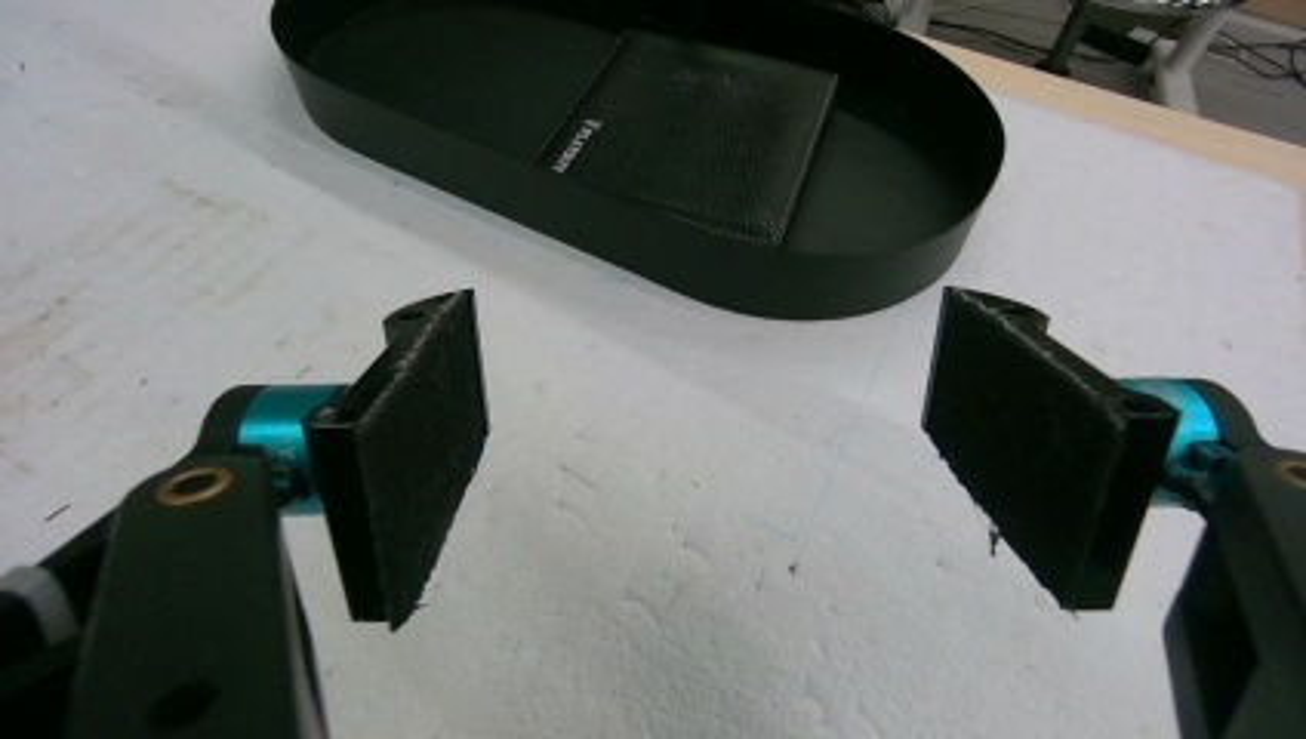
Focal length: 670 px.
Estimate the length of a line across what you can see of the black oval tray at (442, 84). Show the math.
True size ≈ 22.3 cm
Edges: (383, 160), (999, 160)
Size in the image = 999 − 383 = 616 px
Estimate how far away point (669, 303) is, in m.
0.219
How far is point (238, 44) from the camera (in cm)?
30.1
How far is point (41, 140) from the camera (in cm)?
25.3
